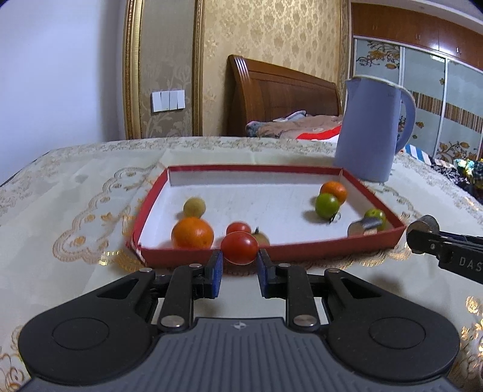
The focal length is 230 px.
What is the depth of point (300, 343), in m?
0.050
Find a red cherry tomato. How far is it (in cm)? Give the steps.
Pixel: (238, 247)
Edges: (234, 264), (244, 231)
Span in the image = sqrt((244 - 234)**2 + (264 - 231)**2) = 34 px
Physical span ~ 2.4 cm
Distance from the camera = focal length * physical span / span in the image = 230 * 2.4 / 34 = 16.2 cm
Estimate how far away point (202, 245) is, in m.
0.215
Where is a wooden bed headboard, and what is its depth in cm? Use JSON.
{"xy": [269, 91], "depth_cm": 135.3}
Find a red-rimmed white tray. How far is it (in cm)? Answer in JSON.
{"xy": [274, 199], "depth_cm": 34.1}
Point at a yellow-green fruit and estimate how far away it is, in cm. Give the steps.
Pixel: (195, 207)
Edges: (183, 206), (205, 208)
Span in the image = sqrt((205 - 183)**2 + (208 - 206)**2) = 22 px
Physical span ~ 2.9 cm
Distance from the camera = focal length * physical span / span in the image = 230 * 2.9 / 22 = 30.3 cm
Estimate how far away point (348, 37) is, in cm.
224.6
